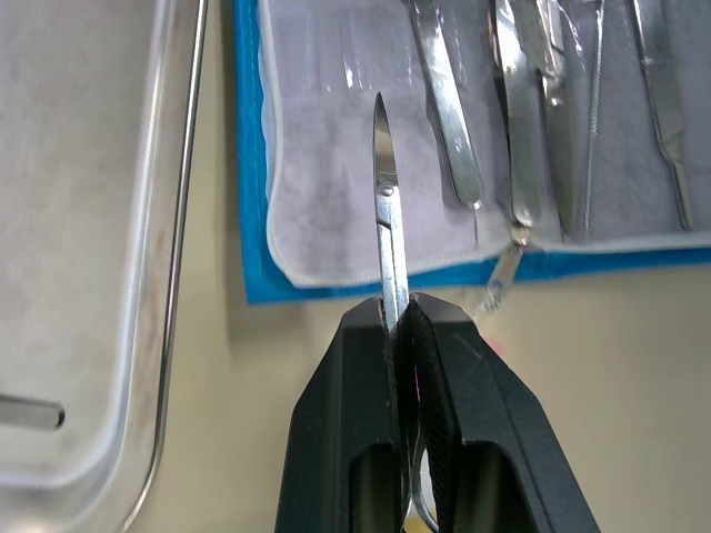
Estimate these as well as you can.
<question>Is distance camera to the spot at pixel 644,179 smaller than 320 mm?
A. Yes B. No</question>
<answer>A.</answer>
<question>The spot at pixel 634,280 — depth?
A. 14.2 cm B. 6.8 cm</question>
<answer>A.</answer>
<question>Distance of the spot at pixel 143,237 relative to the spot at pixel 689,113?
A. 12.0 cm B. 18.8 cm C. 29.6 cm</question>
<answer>B.</answer>
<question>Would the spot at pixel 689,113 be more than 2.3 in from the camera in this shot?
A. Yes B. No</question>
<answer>A.</answer>
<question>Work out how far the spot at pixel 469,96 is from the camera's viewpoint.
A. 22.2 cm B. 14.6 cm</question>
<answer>B.</answer>
